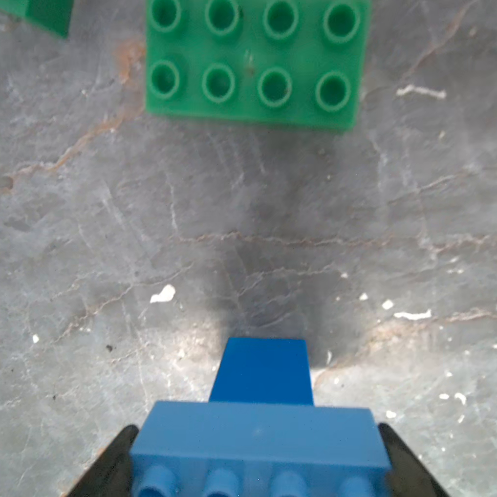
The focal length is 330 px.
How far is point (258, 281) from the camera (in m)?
0.129
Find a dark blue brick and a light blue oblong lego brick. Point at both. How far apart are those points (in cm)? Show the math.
Dark blue brick: at (265, 372), depth ≈ 11.3 cm
Light blue oblong lego brick: at (257, 449), depth ≈ 7.8 cm
Difference across the image ≈ 0.6 cm
Depth difference = 11.3 - 7.8 = 3.5 cm
Total distance = √(difference across the image² + depth difference²) = √(0.6² + 3.5²) = 3.6 cm
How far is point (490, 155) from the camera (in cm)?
11.0
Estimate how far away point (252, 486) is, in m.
0.078
